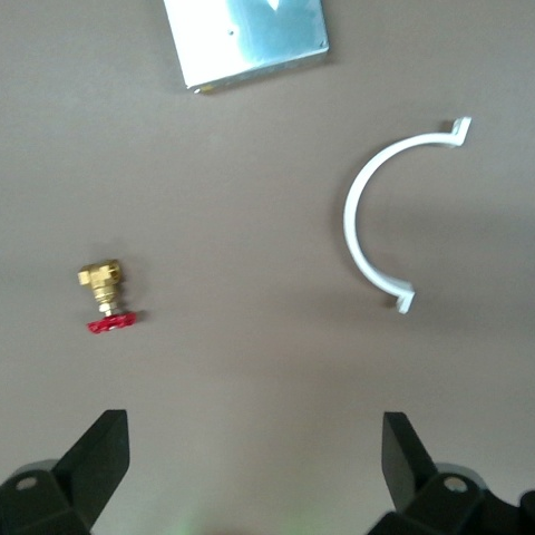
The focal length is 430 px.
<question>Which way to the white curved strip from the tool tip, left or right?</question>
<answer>right</answer>
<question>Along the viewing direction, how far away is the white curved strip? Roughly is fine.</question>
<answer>approx. 0.45 metres</answer>
